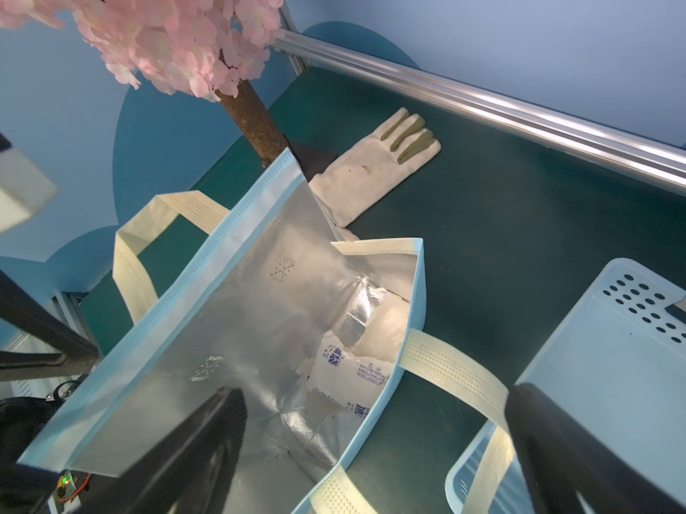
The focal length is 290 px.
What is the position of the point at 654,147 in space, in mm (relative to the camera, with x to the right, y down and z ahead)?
(404, -131, 331)

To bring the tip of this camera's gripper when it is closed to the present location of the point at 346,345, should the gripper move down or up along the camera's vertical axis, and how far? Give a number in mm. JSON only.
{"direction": "down", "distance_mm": 66}

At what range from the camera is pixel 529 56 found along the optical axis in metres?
0.382

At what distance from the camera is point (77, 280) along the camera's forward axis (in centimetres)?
67.8

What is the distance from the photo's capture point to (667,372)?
300 mm

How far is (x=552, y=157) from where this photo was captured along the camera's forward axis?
44.6 cm

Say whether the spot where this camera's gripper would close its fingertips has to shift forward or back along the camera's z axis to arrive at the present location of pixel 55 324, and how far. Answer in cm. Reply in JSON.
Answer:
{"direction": "forward", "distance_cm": 8.9}

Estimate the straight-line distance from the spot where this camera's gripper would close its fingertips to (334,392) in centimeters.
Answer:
31.2

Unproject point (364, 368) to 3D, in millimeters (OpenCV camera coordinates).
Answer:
(30, 134, 379)

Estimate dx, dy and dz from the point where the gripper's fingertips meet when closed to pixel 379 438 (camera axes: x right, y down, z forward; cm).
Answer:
(3.9, 16.9, 27.8)

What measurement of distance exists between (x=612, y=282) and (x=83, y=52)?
83.8cm

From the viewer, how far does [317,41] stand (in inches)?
25.21

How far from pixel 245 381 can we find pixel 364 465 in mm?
185

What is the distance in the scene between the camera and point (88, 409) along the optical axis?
19.2 centimetres

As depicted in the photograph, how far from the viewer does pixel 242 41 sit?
0.333 meters

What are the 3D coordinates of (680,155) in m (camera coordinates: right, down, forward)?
(0.421, -0.117, 0.316)

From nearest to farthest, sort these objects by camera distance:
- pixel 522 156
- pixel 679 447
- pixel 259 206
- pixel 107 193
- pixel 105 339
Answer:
pixel 259 206 → pixel 679 447 → pixel 522 156 → pixel 105 339 → pixel 107 193

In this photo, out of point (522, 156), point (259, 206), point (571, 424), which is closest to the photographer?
point (571, 424)

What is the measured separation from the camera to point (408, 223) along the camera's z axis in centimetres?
48.1

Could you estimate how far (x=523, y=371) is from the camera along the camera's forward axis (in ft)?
1.142

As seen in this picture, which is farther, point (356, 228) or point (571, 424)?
point (356, 228)

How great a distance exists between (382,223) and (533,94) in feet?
1.001

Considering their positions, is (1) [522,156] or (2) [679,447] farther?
(1) [522,156]

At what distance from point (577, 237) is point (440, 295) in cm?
21.4

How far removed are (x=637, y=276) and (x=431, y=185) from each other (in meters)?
0.301

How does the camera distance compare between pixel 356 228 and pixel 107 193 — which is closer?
pixel 356 228

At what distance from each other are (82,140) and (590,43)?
819 mm
